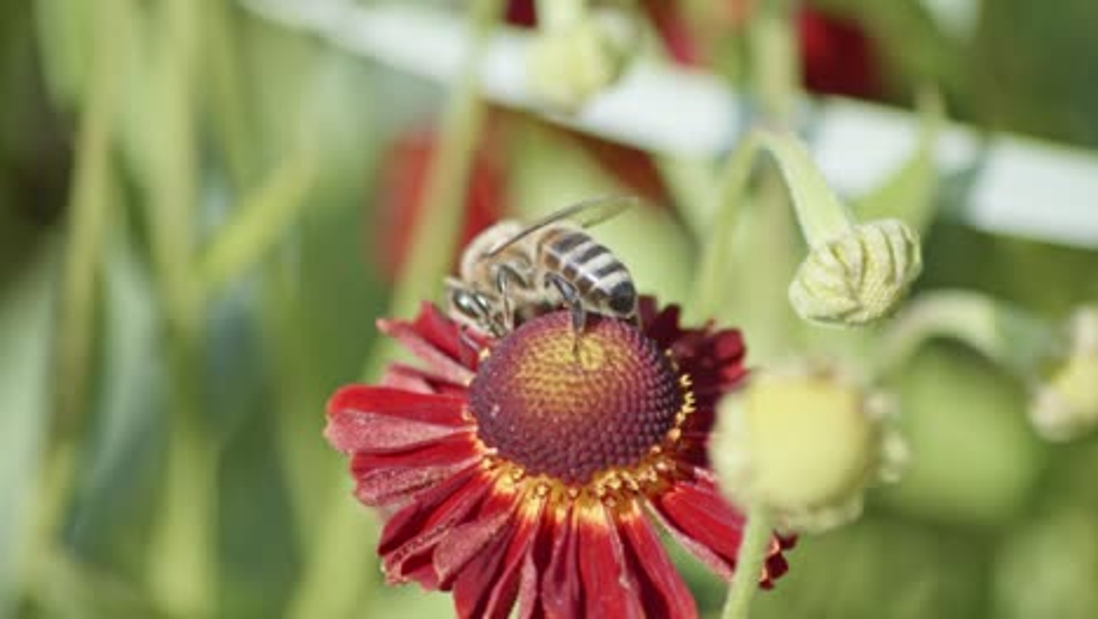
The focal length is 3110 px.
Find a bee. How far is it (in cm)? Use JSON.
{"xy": [543, 270], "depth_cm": 23.9}
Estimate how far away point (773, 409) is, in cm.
19.6
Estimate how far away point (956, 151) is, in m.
0.332
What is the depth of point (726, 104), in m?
0.337
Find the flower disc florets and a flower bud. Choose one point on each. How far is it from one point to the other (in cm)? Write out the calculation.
Flower disc florets: pixel (575, 397), depth ≈ 22.7 cm
Flower bud: pixel (803, 446), depth ≈ 19.3 cm
Difference across the image ≈ 1.4 cm
Depth difference = 22.7 − 19.3 = 3.4 cm
Straight-line distance = √(difference across the image² + depth difference²) = √(1.4² + 3.4²) = 3.7 cm
